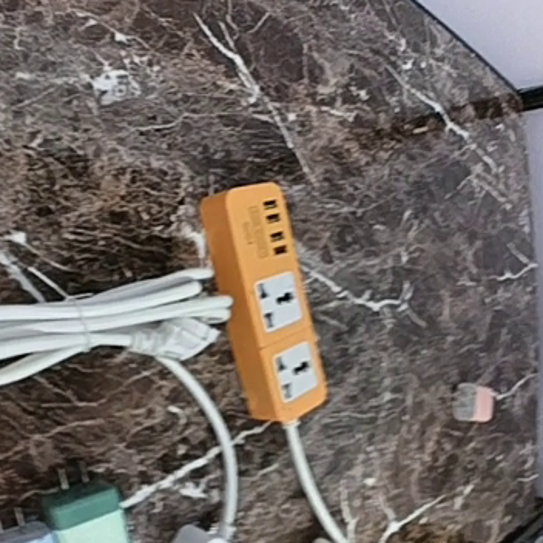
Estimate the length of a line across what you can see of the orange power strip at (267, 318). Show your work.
Physical size ≈ 15.5 cm
Edges: (239, 189), (290, 419)
Size in pixels = √((290 − 239)² + (419 − 189)²) = 236 px
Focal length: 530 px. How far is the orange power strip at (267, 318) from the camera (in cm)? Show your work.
Depth = focal length × physical size ÷ size in pixels = 530 × 15.5 ÷ 236 = 34.8 cm
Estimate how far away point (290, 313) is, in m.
0.355
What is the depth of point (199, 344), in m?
0.297
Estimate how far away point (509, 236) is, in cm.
73.4
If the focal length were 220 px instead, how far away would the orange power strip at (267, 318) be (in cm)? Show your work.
Depth = focal length × physical size ÷ size in pixels = 220 × 15.5 ÷ 236 = 14.4 cm
